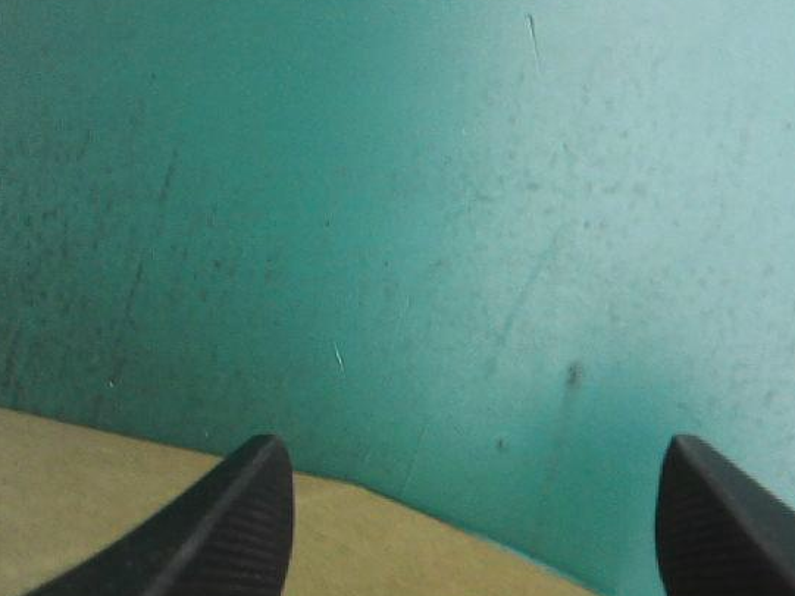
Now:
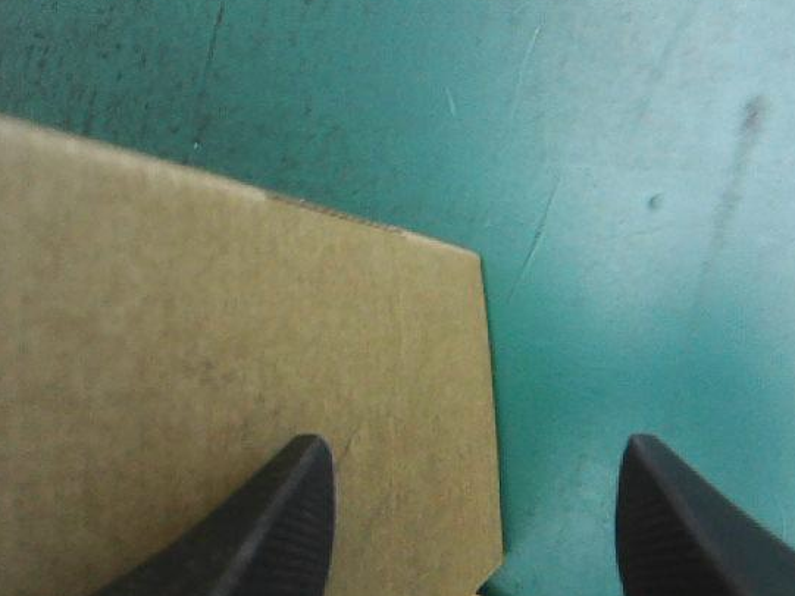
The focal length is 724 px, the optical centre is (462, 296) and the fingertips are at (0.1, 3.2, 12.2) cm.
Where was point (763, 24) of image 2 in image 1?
[578, 306]
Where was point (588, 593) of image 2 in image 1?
out of view
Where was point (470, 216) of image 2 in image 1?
[354, 451]
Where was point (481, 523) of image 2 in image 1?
out of view
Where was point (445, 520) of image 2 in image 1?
out of view
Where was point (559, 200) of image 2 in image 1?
[427, 439]
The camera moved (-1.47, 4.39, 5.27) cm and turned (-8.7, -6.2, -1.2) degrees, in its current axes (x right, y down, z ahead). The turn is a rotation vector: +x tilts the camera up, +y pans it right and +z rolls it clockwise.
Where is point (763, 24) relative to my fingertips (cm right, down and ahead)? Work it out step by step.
Same point in image 1: (578, 306)
Lens distortion: small
Corrected for the turn = (578, 306) rotated by (8.7, 6.2, 1.2) degrees = (663, 198)
Disparity in y = 198 - 24 = 174 px
Pixels from centre = 198 - 296 = -98 px
Depth = (focal length * move down - pixels from centre * move ahead) / disparity = (724 * 4.39 - (-98) * 5.27) / 174 = (3178.36 - (-516.46)) / 174 = 3694.82 / 174 = 21.2 cm
Right of the camera: about 8.7 cm
Down from the camera: about -7.9 cm
Offset = (right, down, depth) - fingertips = (8.7, -7.9, 21.2) - (0.1, 3.2, 12.2) = (8.6, -11.1, 9.0) cm
If I closed now, would that point be between the fingertips? no
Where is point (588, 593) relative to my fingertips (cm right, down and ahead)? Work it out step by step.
Same point in image 1: out of view, so can't triangulate
Depth: about 23.0 cm
Right of the camera = (x - centre x) * depth / focal length = (588 - 462) * 23.0 / 724 = 4.0 cm
Down from the camera = (y - centre y) * depth / focal length = (593 - 296) * 23.0 / 724 = 9.4 cm
Offset = (right, down, depth) - fingertips = (4.0, 9.4, 23.0) - (0.1, 3.2, 12.2) = (3.9, 6.2, 10.8) cm
If I closed now, would that point be between the fingertips? no
